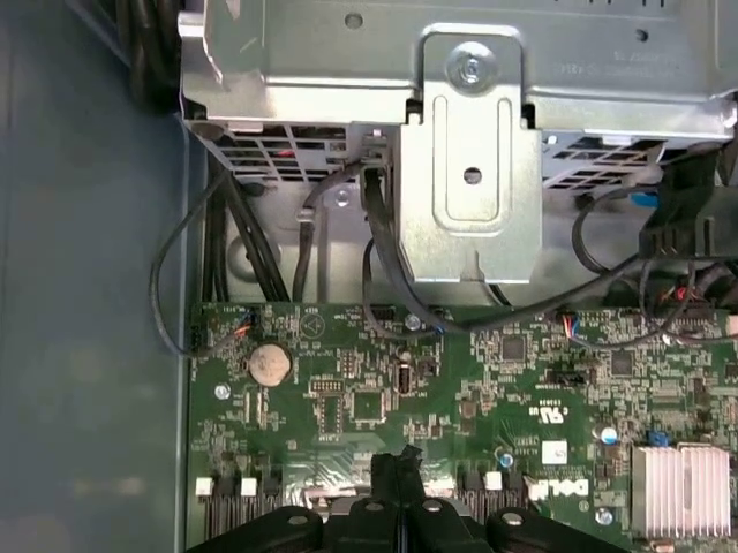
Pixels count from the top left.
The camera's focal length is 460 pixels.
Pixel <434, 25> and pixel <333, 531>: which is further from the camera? Pixel <434, 25>.
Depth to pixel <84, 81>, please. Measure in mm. 135 mm.
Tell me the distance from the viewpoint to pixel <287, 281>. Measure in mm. 246 mm.
